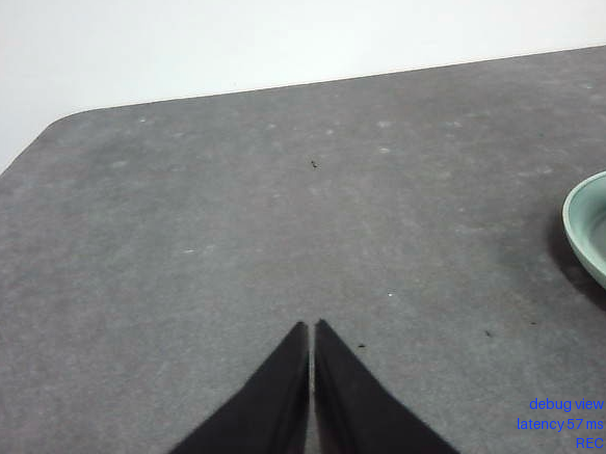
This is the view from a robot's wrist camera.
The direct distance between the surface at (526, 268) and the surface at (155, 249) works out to twenty-seven centimetres.
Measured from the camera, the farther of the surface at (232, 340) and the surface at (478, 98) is the surface at (478, 98).
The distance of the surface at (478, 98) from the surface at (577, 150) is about seventeen centimetres.
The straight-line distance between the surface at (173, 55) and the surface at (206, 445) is sixty-seven centimetres.
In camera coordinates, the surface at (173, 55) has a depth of sixty-six centimetres.
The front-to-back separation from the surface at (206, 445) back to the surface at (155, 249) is thirty centimetres.
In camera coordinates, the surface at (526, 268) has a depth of thirty-one centimetres.
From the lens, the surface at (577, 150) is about forty-five centimetres away.
